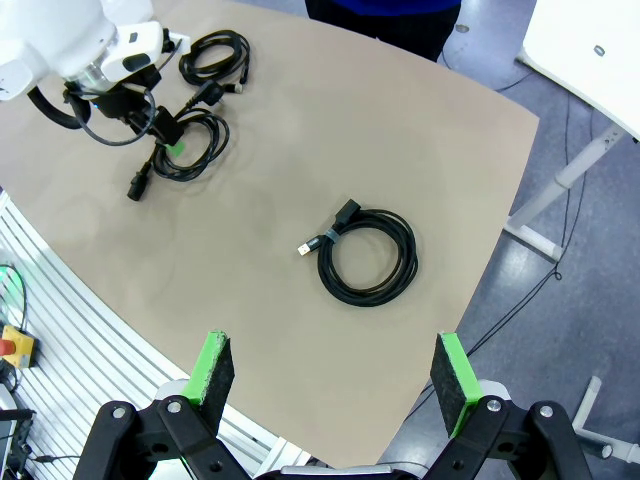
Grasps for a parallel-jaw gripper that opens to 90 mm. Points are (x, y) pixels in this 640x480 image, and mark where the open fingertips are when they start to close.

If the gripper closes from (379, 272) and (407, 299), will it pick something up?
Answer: Yes

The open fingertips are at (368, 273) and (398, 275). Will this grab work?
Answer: No

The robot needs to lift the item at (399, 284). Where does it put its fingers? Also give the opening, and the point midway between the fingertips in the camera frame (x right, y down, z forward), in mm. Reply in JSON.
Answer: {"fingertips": [[388, 260], [423, 265]], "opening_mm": 45, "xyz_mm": [105, 18, 443]}

